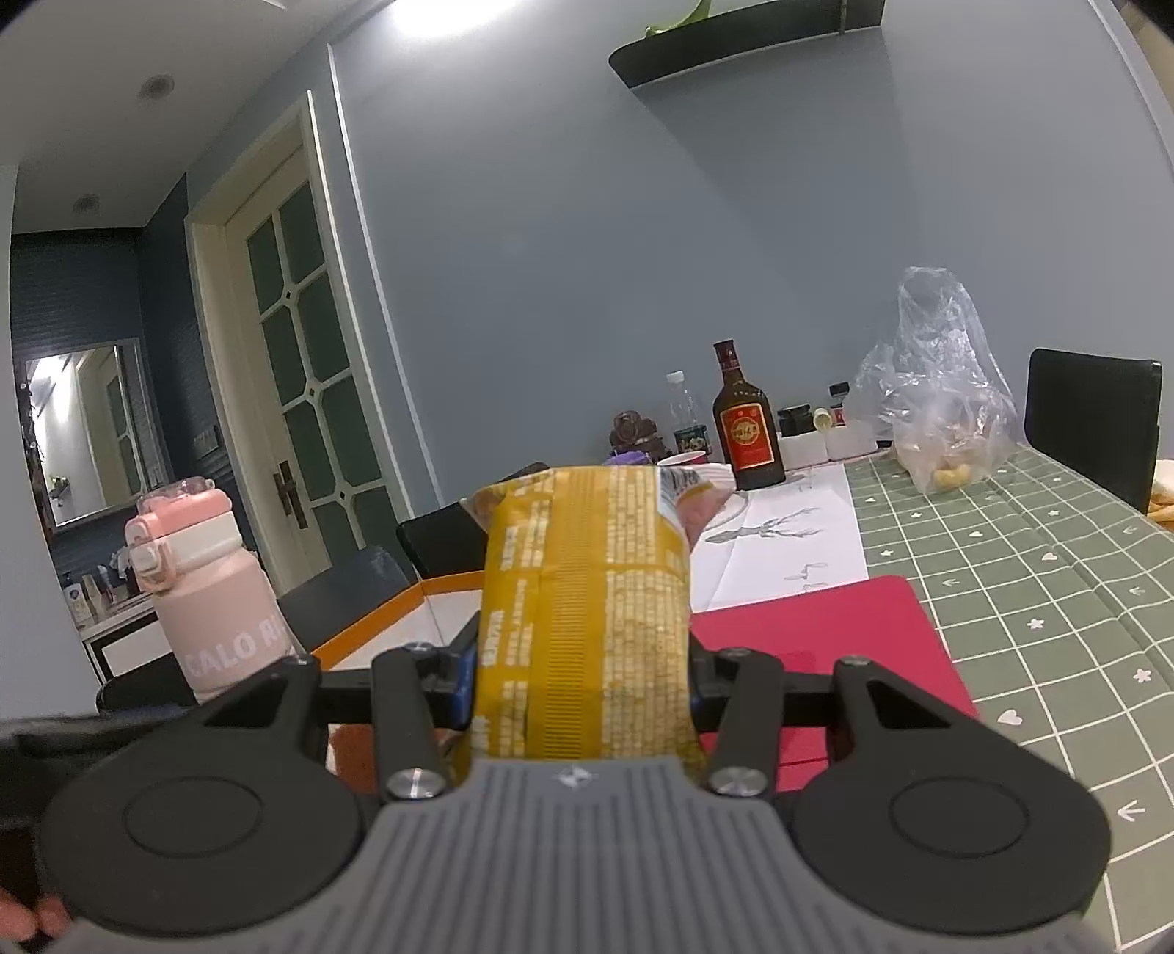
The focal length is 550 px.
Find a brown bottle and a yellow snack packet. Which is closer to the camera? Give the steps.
Brown bottle: pixel (743, 419), depth ≈ 85.2 cm
Yellow snack packet: pixel (585, 597), depth ≈ 11.0 cm
Comparison: 11.0 < 85.2
Answer: yellow snack packet
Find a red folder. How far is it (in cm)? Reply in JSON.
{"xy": [878, 621], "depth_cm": 17.3}
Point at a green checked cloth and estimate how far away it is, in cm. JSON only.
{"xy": [1045, 584], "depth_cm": 30.1}
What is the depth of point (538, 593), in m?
0.112
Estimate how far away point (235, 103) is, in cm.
125.0
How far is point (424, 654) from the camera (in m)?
0.098
